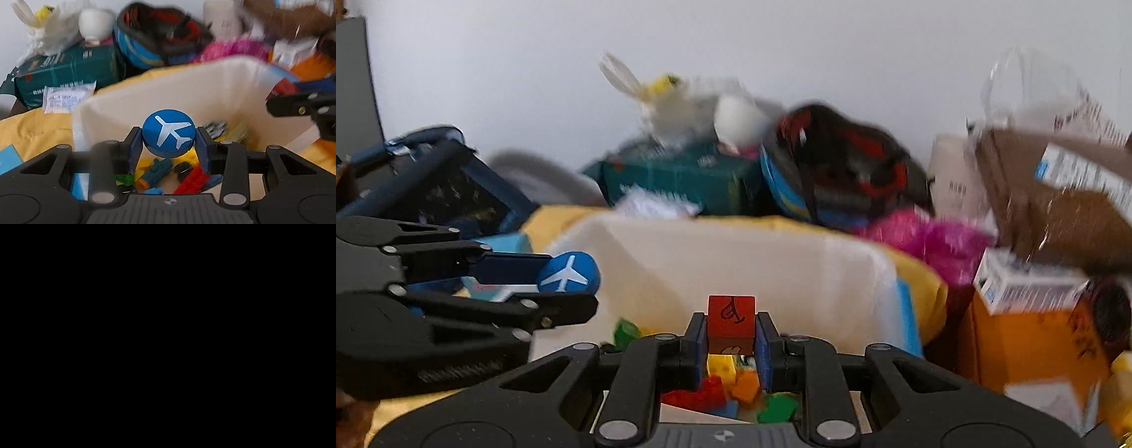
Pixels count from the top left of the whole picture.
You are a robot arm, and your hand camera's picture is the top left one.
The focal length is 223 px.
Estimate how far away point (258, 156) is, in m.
0.09
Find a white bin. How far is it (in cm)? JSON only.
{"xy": [198, 88], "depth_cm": 31.1}
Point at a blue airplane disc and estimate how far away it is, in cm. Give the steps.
Position in the image: (168, 133)
Edge pixels: (142, 133), (195, 133)
Apparent size = 195 - 142 = 53 px
Actual size ≈ 3.2 cm
Depth = focal length · actual size / apparent size = 223 · 3.2 / 53 = 13.5 cm
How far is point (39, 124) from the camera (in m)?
0.38
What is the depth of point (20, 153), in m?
0.32
